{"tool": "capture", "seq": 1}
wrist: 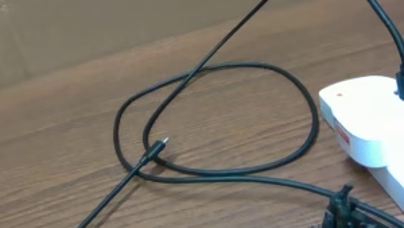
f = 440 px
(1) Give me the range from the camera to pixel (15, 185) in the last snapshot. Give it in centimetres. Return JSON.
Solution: {"estimate_cm": 41.4}
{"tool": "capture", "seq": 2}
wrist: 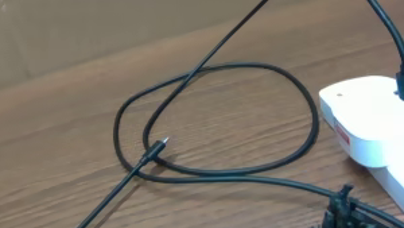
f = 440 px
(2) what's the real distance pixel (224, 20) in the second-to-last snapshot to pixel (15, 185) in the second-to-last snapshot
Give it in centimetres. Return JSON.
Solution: {"estimate_cm": 36.5}
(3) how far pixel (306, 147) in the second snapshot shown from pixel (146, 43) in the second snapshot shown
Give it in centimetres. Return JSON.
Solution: {"estimate_cm": 31.9}
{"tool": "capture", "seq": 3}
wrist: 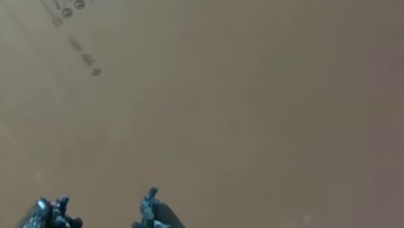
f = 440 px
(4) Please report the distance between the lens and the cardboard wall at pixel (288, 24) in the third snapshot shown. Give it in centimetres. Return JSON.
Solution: {"estimate_cm": 67.3}
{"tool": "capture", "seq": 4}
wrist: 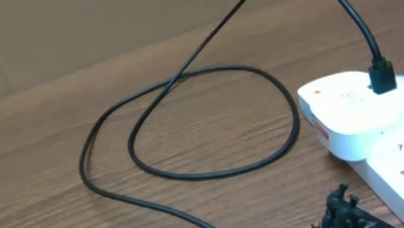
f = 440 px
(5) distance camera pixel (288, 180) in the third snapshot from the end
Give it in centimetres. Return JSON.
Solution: {"estimate_cm": 35.5}
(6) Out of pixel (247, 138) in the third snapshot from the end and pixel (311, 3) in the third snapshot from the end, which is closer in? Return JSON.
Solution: {"estimate": "pixel (247, 138) in the third snapshot from the end"}
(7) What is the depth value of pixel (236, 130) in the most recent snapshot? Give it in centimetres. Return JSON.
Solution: {"estimate_cm": 42.2}
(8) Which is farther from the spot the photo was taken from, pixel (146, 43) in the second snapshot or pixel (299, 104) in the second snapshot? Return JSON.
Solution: {"estimate": "pixel (146, 43) in the second snapshot"}
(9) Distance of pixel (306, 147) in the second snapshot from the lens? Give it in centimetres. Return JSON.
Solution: {"estimate_cm": 38.4}
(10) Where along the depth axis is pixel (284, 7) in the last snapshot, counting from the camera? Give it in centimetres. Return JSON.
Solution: {"estimate_cm": 61.6}
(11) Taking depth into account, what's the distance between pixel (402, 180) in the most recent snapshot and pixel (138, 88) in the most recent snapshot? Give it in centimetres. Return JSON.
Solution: {"estimate_cm": 30.7}
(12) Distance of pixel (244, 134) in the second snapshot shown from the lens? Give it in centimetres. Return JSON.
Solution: {"estimate_cm": 41.6}
